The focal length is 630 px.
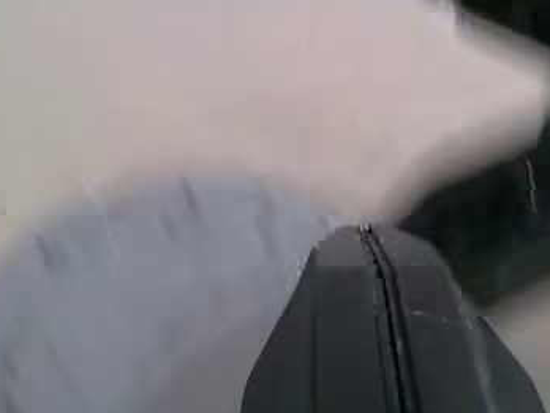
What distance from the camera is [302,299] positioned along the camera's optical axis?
0.249 ft

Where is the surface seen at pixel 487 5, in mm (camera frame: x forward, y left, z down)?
(157, -55, -52)

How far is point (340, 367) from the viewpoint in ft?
0.21

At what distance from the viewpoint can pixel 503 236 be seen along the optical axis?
0.13m

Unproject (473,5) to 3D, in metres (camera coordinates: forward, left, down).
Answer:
(0.160, -0.052, -0.053)

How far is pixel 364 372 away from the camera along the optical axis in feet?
0.20

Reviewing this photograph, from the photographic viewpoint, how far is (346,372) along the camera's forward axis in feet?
0.20

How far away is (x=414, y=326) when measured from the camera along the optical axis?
0.07 metres

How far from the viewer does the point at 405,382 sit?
6.1cm

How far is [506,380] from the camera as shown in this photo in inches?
2.49

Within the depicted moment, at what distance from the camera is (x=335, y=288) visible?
2.90 inches
